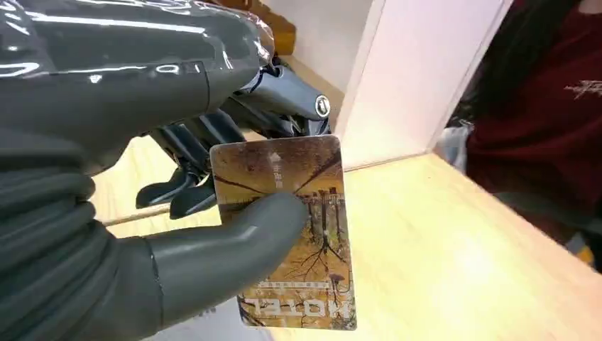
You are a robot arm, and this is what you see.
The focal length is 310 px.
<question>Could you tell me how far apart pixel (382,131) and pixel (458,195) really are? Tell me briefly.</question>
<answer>The distance from pixel (382,131) to pixel (458,195) is 0.135 meters.</answer>
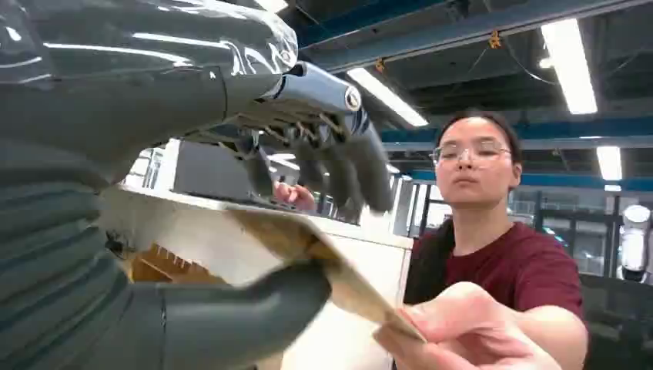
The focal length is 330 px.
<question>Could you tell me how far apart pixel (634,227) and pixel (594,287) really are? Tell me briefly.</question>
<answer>The distance from pixel (634,227) to pixel (594,287) is 1.001 meters.</answer>
